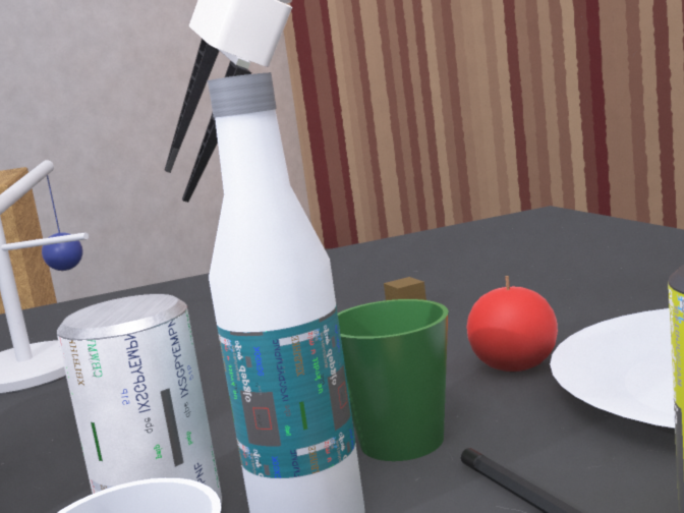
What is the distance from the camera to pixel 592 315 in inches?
26.65

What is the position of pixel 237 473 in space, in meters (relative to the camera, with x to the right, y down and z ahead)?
(-0.064, 0.132, 0.479)

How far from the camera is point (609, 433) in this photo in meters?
0.463

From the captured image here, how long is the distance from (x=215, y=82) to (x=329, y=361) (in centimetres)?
14.2

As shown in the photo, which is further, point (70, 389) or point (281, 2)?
point (281, 2)

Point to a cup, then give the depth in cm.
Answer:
[396, 376], 44.6 cm

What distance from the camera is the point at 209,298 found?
921mm

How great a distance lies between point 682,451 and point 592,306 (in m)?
0.360

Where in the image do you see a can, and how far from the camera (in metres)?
(137, 392), 0.388 metres

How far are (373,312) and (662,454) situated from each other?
0.190 m

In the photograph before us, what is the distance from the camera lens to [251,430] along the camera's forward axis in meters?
0.380

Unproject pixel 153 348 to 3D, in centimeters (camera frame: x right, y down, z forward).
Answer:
(-9.3, 4.5, 38.8)

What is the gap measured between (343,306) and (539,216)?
453 mm

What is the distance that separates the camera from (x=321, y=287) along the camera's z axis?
14.69 inches

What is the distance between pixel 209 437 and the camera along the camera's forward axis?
1.401ft

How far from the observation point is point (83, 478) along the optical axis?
50.1cm

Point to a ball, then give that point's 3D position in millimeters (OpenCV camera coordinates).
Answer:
(62, 253), at (-303, -3, 856)

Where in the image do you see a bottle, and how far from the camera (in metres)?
(278, 320), 0.363 metres

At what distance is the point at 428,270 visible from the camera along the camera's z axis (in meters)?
0.913
